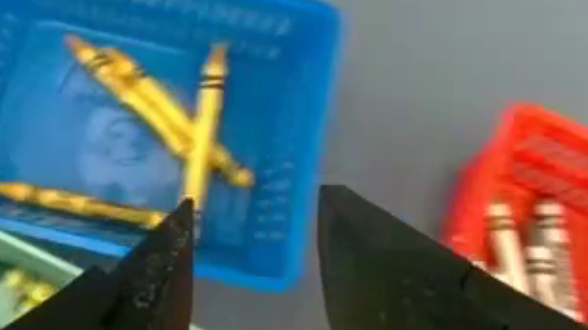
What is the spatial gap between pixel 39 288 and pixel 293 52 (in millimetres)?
149

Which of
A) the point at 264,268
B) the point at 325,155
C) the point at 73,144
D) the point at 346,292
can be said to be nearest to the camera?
the point at 346,292

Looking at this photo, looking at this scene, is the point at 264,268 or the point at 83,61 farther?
the point at 83,61

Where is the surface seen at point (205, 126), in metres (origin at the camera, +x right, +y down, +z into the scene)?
(-0.040, -0.017, 0.271)

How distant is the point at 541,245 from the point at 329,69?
0.132m

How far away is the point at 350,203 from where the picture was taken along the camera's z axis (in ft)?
0.332

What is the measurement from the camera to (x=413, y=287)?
74 millimetres

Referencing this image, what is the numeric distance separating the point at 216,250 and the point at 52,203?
0.074 meters

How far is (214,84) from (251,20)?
0.115 ft

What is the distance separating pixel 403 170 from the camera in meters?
0.303

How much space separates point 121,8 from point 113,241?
0.105m

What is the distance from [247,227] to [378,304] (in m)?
0.196

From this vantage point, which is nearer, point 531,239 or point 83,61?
point 83,61

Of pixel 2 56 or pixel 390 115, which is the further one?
pixel 390 115

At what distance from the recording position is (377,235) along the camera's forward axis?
0.291 ft

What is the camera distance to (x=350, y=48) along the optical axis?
0.307 meters

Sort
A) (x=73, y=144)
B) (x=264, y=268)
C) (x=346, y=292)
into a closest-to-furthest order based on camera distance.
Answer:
1. (x=346, y=292)
2. (x=264, y=268)
3. (x=73, y=144)

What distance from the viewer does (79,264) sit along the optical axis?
26.0 centimetres

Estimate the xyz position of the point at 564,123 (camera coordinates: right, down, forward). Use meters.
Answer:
(0.101, -0.017, 0.256)

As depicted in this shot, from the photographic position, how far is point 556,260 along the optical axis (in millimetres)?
297

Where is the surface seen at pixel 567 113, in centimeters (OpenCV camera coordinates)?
(13.0, -2.6, 32.5)

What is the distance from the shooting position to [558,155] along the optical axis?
0.279 metres

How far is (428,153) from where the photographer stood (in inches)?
12.08
